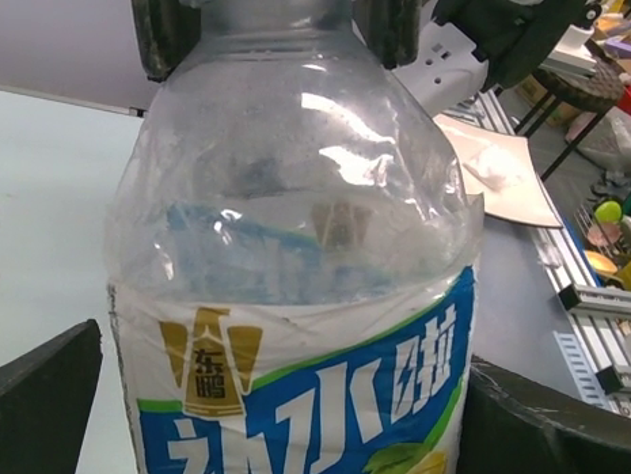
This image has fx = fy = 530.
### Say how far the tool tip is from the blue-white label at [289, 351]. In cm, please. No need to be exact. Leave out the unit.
7

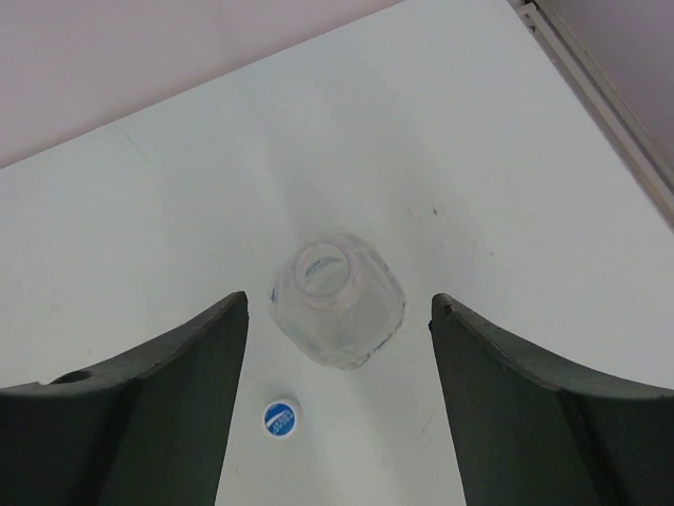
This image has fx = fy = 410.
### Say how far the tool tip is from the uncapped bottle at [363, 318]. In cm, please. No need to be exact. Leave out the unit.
21

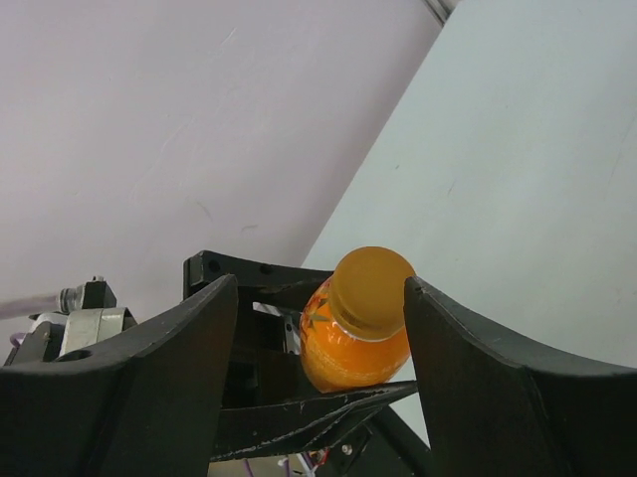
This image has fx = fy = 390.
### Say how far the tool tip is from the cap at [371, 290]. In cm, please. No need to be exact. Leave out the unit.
4

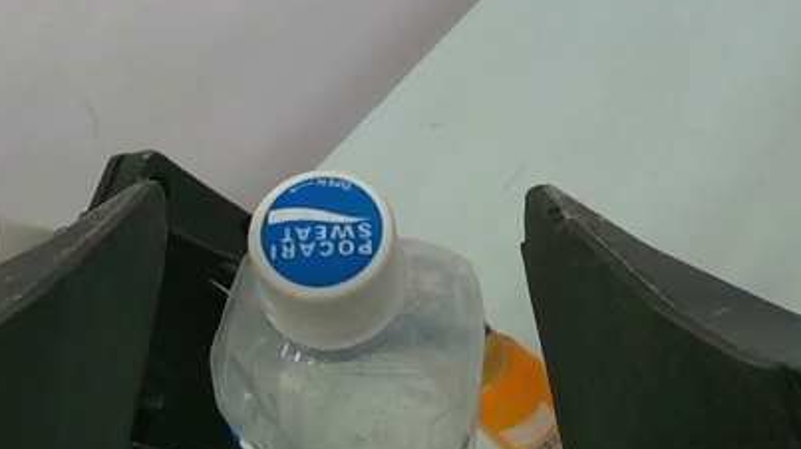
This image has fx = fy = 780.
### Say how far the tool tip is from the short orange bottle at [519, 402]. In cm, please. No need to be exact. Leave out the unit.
40

